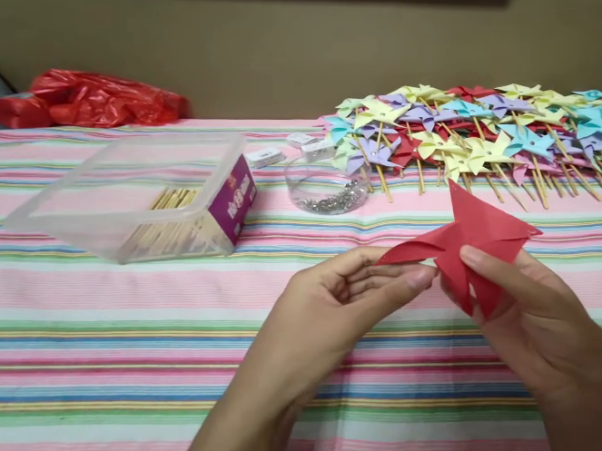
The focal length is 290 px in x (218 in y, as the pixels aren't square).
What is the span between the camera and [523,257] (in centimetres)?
19.8

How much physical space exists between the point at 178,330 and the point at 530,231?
13.17 inches

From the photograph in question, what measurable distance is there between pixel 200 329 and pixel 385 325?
175 millimetres

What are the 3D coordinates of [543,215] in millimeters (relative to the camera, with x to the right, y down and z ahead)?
(340, -14, 338)

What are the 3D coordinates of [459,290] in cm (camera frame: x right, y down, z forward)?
(9.9, 5.7, 17.3)

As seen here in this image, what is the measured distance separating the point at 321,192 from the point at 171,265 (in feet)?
0.718

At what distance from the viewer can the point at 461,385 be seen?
0.237 meters

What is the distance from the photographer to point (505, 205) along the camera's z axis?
1.185 feet

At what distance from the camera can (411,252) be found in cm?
17.8

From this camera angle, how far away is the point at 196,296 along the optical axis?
0.361 metres

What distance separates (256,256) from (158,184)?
0.814 ft

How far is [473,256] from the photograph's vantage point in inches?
6.88

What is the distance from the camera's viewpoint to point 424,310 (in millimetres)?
288

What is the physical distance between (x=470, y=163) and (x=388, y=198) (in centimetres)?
15.1

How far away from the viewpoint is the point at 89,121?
764 mm

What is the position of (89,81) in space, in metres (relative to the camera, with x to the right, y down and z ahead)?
(-0.432, -0.412, 0.737)

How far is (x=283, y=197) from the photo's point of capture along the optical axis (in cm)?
46.3
